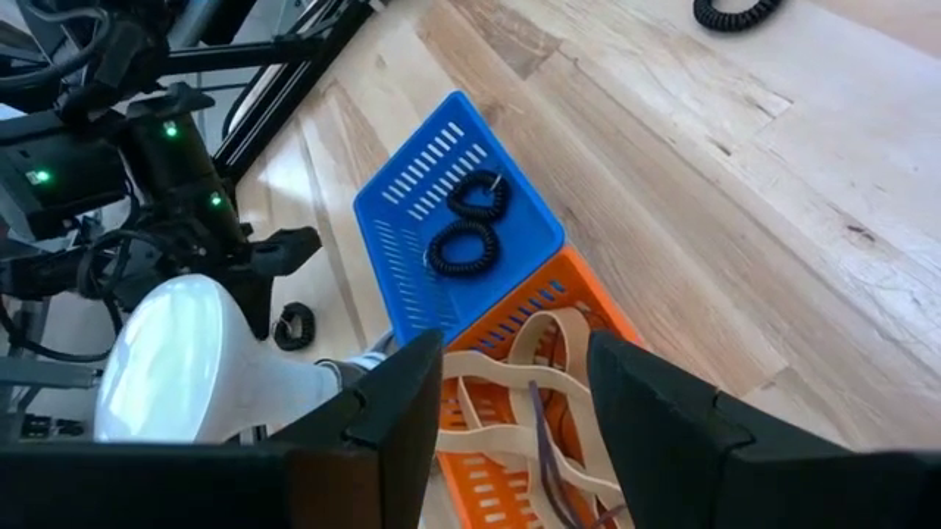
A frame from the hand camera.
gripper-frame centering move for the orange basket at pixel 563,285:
36 mm right and 38 mm down.
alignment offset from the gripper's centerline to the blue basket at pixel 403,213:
64 mm left and 34 mm down.
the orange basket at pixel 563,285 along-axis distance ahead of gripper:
129 mm.
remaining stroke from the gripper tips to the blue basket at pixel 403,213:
260 mm.
